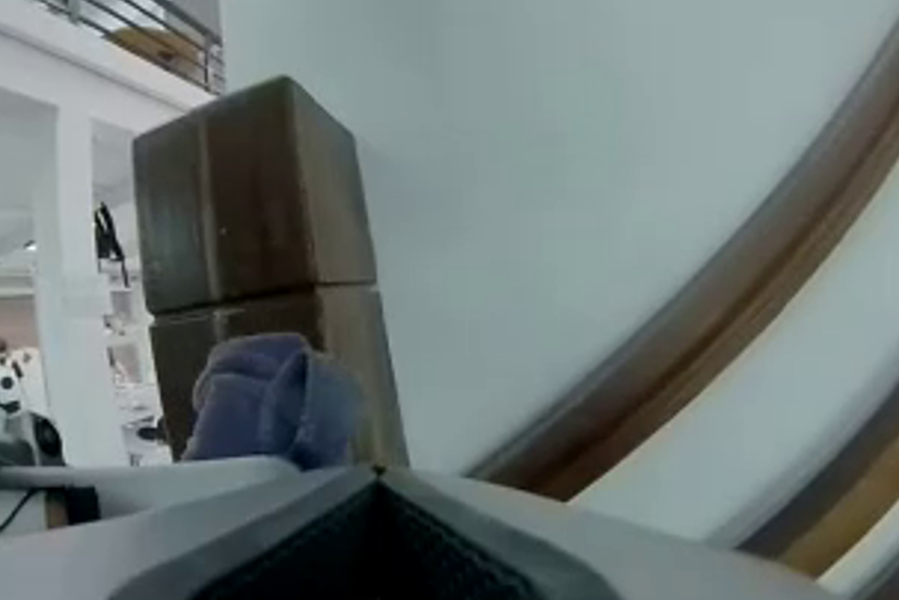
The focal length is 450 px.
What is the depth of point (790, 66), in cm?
30.9
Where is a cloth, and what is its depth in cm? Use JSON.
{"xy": [262, 396], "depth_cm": 16.3}
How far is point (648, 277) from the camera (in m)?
0.34
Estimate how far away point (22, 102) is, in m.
1.81
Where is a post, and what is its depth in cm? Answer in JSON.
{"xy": [262, 233], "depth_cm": 29.5}
